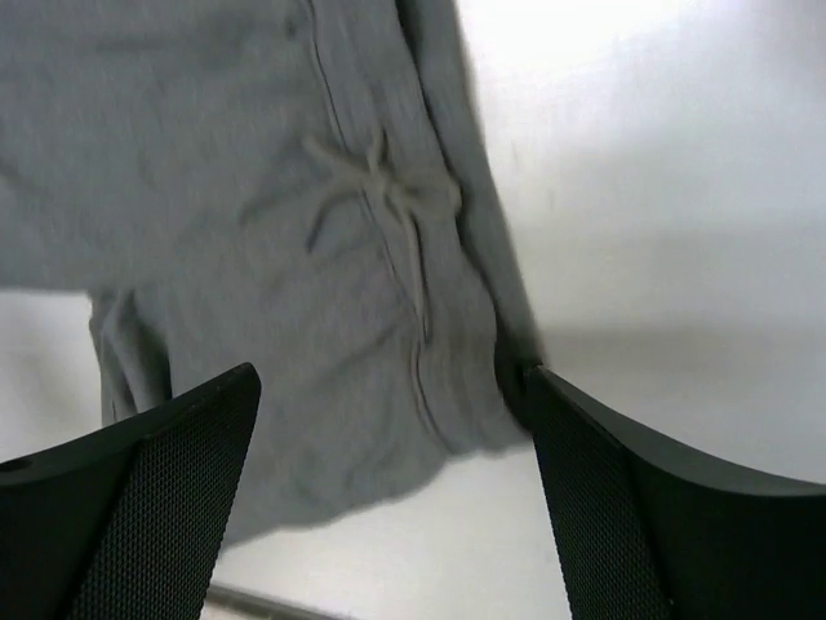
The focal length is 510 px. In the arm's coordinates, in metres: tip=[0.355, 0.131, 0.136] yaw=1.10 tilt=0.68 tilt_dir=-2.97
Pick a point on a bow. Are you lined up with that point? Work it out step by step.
Bow: pixel (387, 194)
Where the gripper would land, going straight down: (509, 272)
Gap right in the image ~ -0.067 m
Gap up in the image ~ 0.035 m
Image right, in the arm's axes = (cos(yaw), sin(yaw)) = (cos(1.10), sin(1.10)) = (0.454, 0.891)
Image up, in the arm's axes = (-sin(yaw), cos(yaw)) = (-0.891, 0.454)
Move = gap right * image right + gap up * image up = -0.067 * (0.454, 0.891) + 0.035 * (-0.891, 0.454) = (-0.062, -0.044) m
Target = tip + move = (0.355, 0.131) + (-0.062, -0.044) = (0.293, 0.087) m
Length of the move = sqrt((-0.062)**2 + (-0.044)**2) = 0.076 m
Lined up (within 0.02 m)? 0.076 >= 0.02, so no
